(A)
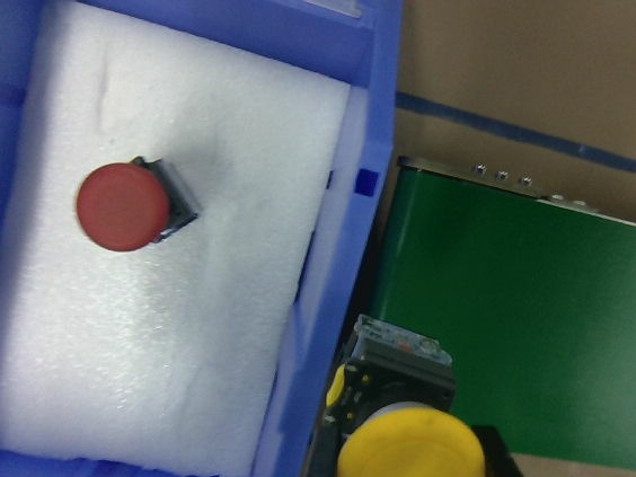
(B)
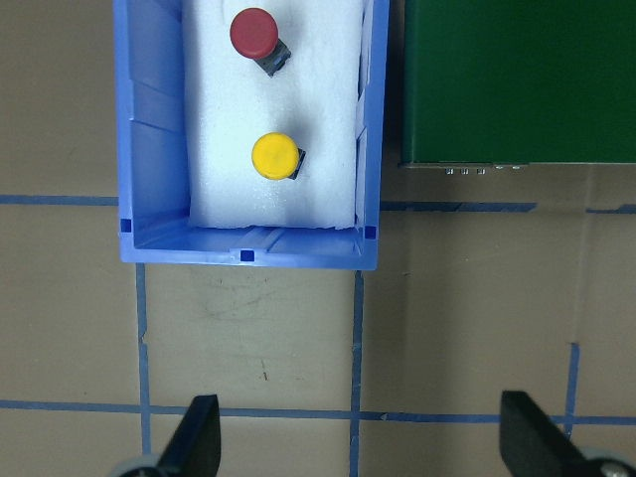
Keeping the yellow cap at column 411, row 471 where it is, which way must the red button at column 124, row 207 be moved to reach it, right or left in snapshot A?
right
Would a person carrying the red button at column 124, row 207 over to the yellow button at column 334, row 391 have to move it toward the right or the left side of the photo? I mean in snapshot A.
right
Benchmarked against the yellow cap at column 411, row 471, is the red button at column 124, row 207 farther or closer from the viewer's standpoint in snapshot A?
farther
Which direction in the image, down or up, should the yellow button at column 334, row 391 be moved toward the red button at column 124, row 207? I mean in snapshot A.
up
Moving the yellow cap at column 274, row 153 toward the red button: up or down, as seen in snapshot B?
up
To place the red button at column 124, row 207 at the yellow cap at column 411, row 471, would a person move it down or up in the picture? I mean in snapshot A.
down
